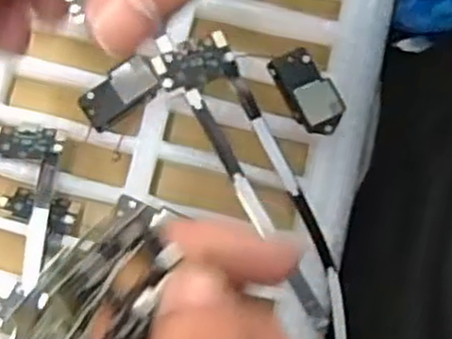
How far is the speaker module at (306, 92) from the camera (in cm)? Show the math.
Edge pixels: (286, 52), (332, 133)
True span ≈ 4.1 cm
Span in the image = √((332 − 286)² + (133 − 52)²) = 93 px
Focal length ≈ 740 px
Depth = focal length × true span ÷ span in the image = 740 × 4.1 ÷ 93 = 32.6 cm
